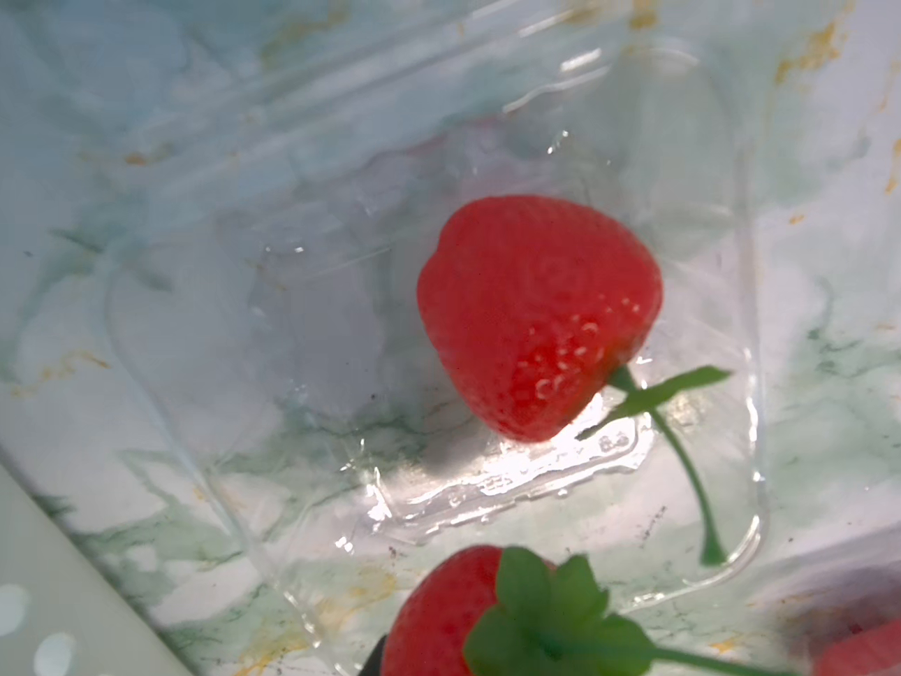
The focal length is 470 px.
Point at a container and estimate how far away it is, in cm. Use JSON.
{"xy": [263, 330], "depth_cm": 10.5}
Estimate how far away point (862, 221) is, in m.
0.106
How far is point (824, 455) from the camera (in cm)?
13.5
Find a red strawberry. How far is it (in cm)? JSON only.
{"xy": [538, 292], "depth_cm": 8.0}
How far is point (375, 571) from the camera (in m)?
0.136
